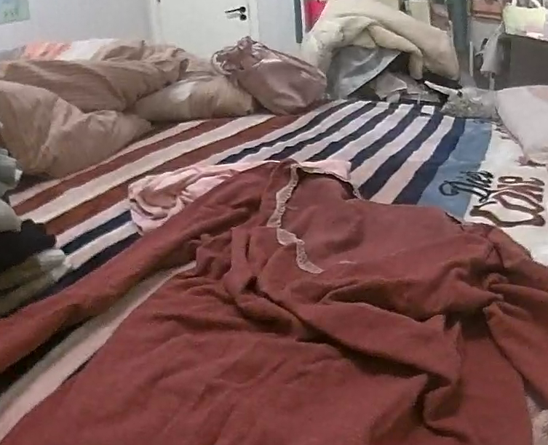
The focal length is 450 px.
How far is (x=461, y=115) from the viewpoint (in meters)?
1.17

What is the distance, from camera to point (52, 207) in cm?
67.1

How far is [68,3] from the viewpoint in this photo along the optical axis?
2.68 m

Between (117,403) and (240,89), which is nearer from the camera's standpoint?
(117,403)

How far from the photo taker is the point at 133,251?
45.4cm

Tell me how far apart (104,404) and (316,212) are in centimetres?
31.8

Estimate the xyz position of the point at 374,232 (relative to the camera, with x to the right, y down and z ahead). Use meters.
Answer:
(0.105, 0.008, 0.465)

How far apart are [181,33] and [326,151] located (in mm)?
3075

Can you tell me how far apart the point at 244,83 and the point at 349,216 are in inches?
32.24

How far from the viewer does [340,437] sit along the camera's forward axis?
0.20 metres

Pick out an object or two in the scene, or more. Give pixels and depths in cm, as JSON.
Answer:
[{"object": "pink garment", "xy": [171, 188], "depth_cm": 58.5}, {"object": "crumpled pinkish duvet", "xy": [76, 94], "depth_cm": 91.0}, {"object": "dark red long-sleeved garment", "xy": [280, 421], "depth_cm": 22.5}]

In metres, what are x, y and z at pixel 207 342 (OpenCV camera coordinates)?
(-0.046, 0.082, 0.300)

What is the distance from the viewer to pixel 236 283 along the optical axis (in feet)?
1.15

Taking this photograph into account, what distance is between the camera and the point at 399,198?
0.60 meters

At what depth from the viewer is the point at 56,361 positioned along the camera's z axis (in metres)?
0.32

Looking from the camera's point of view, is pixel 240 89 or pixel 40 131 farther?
pixel 240 89

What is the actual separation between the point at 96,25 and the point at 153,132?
7.944 ft

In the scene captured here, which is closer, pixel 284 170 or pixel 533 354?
pixel 533 354
